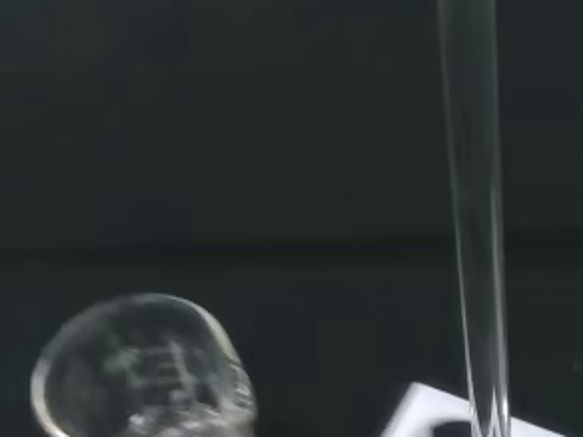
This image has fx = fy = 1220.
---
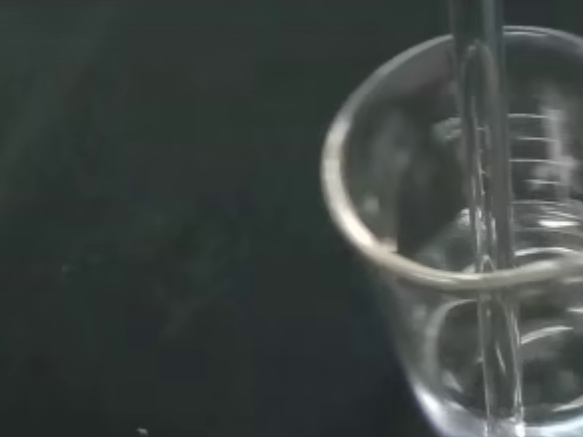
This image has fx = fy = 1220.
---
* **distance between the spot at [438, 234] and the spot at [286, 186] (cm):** 8.7
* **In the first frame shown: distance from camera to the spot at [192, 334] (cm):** 43.8
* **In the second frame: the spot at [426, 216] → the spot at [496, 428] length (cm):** 5.4
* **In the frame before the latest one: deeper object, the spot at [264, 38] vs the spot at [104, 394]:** spot at [264, 38]
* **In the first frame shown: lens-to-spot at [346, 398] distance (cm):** 51.5
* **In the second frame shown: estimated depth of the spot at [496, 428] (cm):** 28.4
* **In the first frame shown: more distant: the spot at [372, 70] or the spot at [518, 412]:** spot at [372, 70]
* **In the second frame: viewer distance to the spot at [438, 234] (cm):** 31.0
